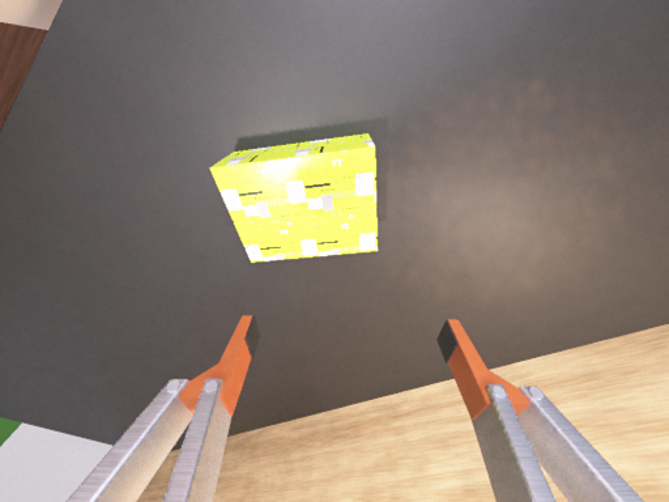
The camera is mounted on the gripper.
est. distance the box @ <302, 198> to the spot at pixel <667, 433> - 0.58 m
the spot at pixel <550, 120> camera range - 0.21 m
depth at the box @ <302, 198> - 0.20 m
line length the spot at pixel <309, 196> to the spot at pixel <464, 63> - 0.17 m
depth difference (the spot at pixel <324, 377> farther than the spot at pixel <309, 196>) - 0.31 m
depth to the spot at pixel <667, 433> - 0.32 m
